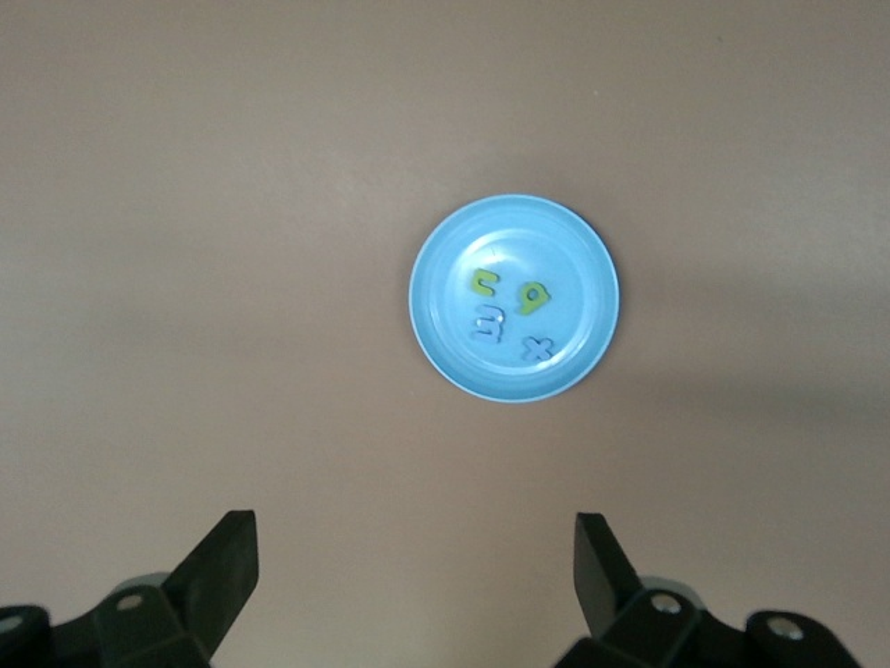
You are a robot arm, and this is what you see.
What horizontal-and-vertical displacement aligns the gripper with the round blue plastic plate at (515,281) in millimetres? Just 74 mm to the right and 87 mm up.
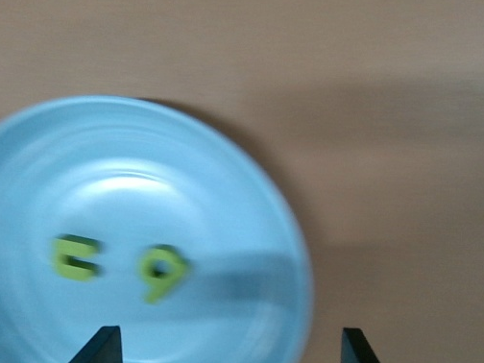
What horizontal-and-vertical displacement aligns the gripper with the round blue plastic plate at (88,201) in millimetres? Just 81 mm to the left and 62 mm up.
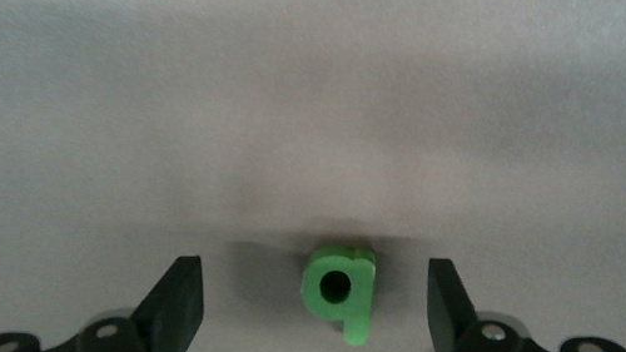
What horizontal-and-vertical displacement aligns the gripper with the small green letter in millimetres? Just 8 mm to the right and 7 mm up.
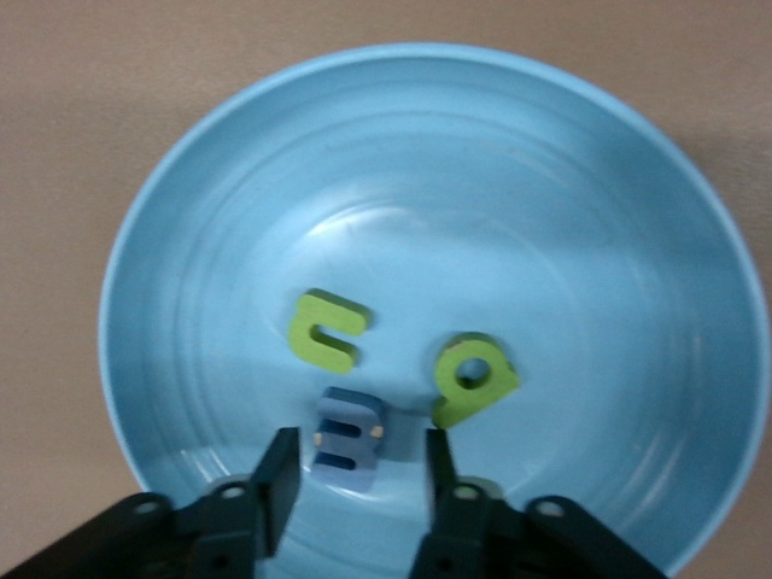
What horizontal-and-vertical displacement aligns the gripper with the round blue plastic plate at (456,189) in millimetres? Just 31 mm to the right and 96 mm up.
